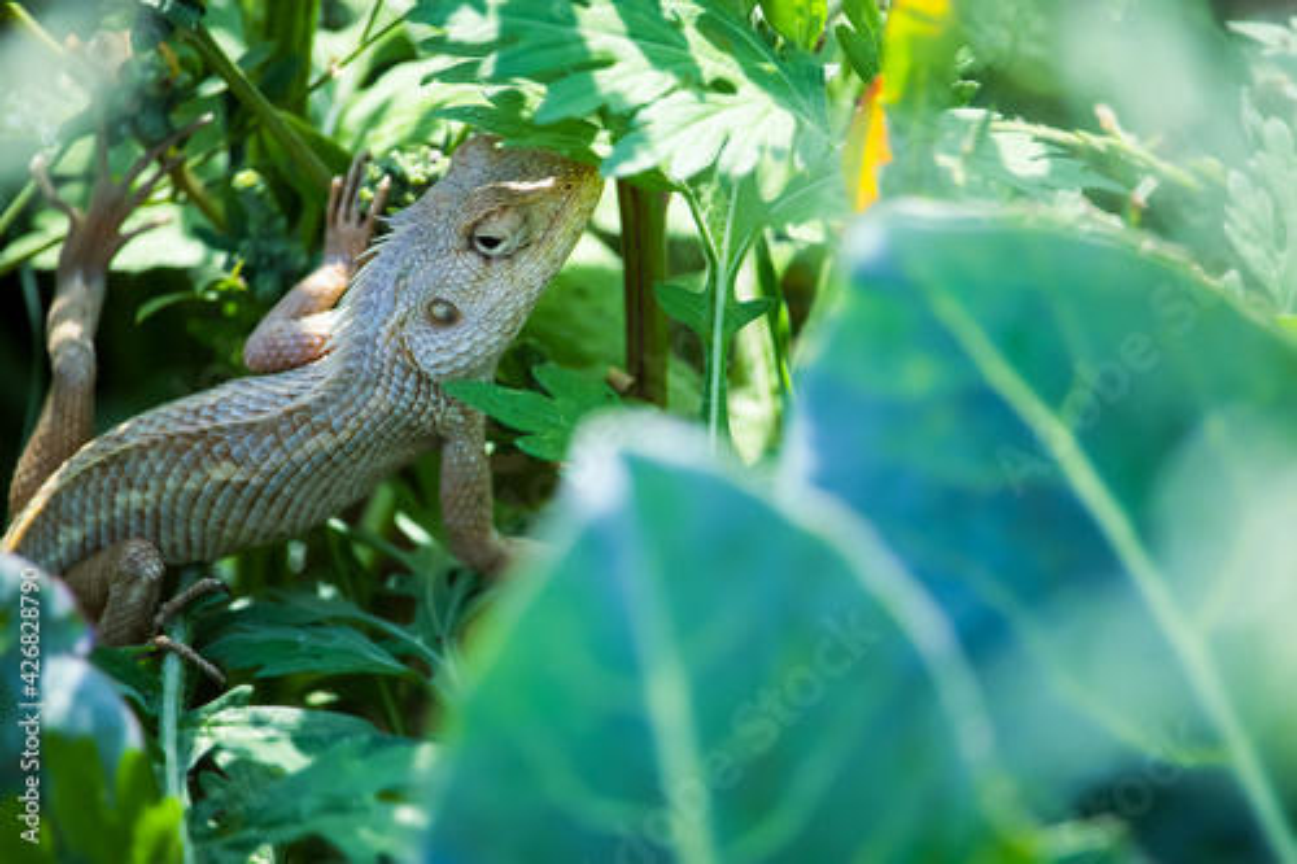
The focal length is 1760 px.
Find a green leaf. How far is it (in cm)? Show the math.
Pixel: (717, 688)
Endpoints: (483, 652), (987, 730)
Span in pixels = √((987 - 483)² + (730 - 652)²) = 510 px
True span ≈ 5.0 cm
Distance from the camera = focal length × true span / span in pixels = 1760 × 5.0 / 510 = 17.3 cm
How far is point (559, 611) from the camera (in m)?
0.171
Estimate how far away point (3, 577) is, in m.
0.206
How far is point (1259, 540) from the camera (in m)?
0.187
